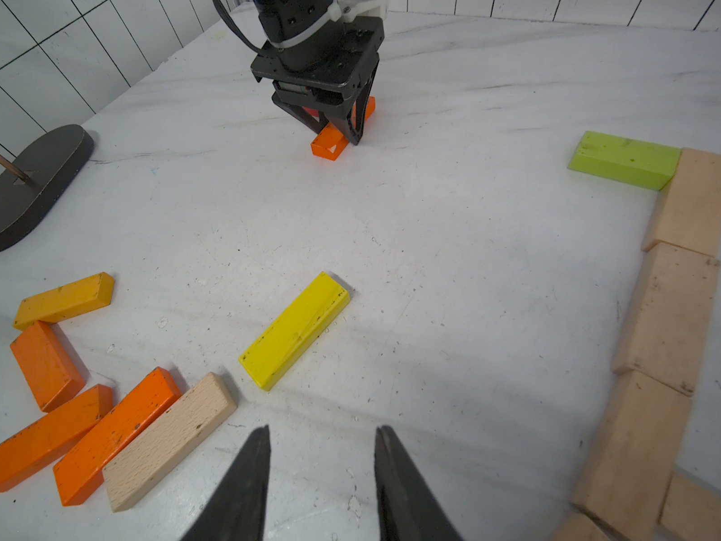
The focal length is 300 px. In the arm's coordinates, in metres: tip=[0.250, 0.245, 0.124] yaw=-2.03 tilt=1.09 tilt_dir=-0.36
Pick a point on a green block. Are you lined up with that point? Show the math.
Green block: at (635, 162)
Where the gripper would land if it went straight down: (358, 471)
Error right in the picture ≈ 0.223 m
Error up in the picture ≈ 0.181 m
Picture right, in the arm's axes = (cos(yaw), sin(yaw)) = (cos(-2.03), sin(-2.03)) = (-0.443, -0.896)
Picture up, in the arm's axes = (-sin(yaw), cos(yaw)) = (0.896, -0.443)
Move = error right × picture right + error up × picture up = 0.223 × (-0.443, -0.896) + 0.181 × (0.896, -0.443) = (0.063, -0.280) m
Goal = tip + move = (0.250, 0.245) + (0.063, -0.280) = (0.313, -0.035) m
Length of the move = √(0.063² + (-0.280)²) = 0.287 m
Lined up (within 0.02 m)? 0.287 ≥ 0.02, so no
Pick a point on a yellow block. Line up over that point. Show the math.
Yellow block: at (304, 320)
Where the gripper would land if it went straight down: (358, 471)
Error right in the picture ≈ -0.032 m
Error up in the picture ≈ 0.088 m
Picture right, in the arm's axes = (cos(yaw), sin(yaw)) = (cos(-2.03), sin(-2.03)) = (-0.443, -0.896)
Picture up, in the arm's axes = (-sin(yaw), cos(yaw)) = (0.896, -0.443)
Move = error right × picture right + error up × picture up = -0.032 × (-0.443, -0.896) + 0.088 × (0.896, -0.443) = (0.093, -0.010) m
Goal = tip + move = (0.250, 0.245) + (0.093, -0.010) = (0.343, 0.235) m
Length of the move = √(0.093² + (-0.010)²) = 0.094 m
Lined up before moving (within 0.02 m)? 0.094 ≥ 0.02, so no
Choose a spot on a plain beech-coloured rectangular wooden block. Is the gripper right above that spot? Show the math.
Plain beech-coloured rectangular wooden block: at (205, 406)
Where the gripper would land if it went straight down: (358, 471)
Error right in the picture ≈ -0.101 m
Error up in the picture ≈ 0.035 m
Picture right, in the arm's axes = (cos(yaw), sin(yaw)) = (cos(-2.03), sin(-2.03)) = (-0.443, -0.896)
Picture up, in the arm's axes = (-sin(yaw), cos(yaw)) = (0.896, -0.443)
Move = error right × picture right + error up × picture up = -0.101 × (-0.443, -0.896) + 0.035 × (0.896, -0.443) = (0.076, 0.075) m
Goal = tip + move = (0.250, 0.245) + (0.076, 0.075) = (0.326, 0.320) m
Length of the move = √(0.076² + 0.075²) = 0.107 m
Lined up (within 0.02 m)? 0.107 ≥ 0.02, so no
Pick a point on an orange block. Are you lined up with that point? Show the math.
Orange block: at (154, 395)
Where the gripper would land if it went straight down: (358, 471)
Error right in the picture ≈ -0.143 m
Error up in the picture ≈ 0.043 m
Picture right, in the arm's axes = (cos(yaw), sin(yaw)) = (cos(-2.03), sin(-2.03)) = (-0.443, -0.896)
Picture up, in the arm's axes = (-sin(yaw), cos(yaw)) = (0.896, -0.443)
Move = error right × picture right + error up × picture up = -0.143 × (-0.443, -0.896) + 0.043 × (0.896, -0.443) = (0.102, 0.109) m
Goal = tip + move = (0.250, 0.245) + (0.102, 0.109) = (0.352, 0.354) m
Length of the move = √(0.102² + 0.109²) = 0.149 m
Lined up (within 0.02 m)? 0.149 ≥ 0.02, so no
